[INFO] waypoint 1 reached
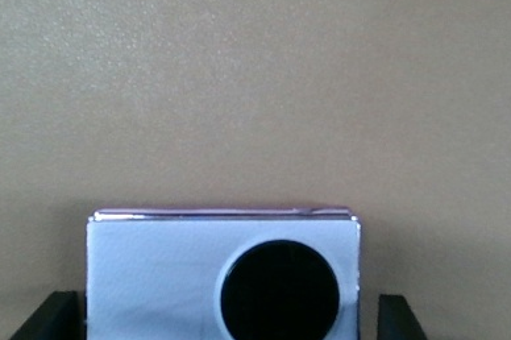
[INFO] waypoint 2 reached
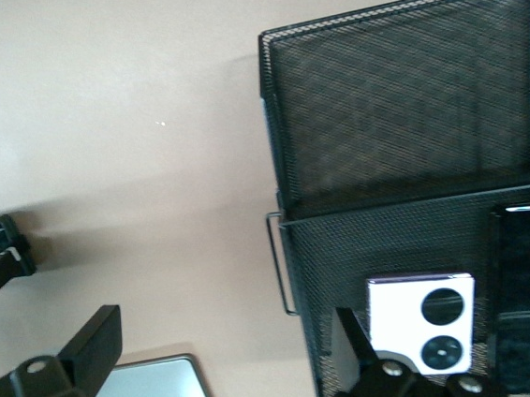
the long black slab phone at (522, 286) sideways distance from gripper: right 205 millimetres
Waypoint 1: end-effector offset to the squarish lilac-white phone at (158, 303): left 18 millimetres, up 15 millimetres, back 28 millimetres
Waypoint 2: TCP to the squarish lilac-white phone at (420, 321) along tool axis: 102 millimetres
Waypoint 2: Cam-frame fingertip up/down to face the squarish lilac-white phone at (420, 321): down
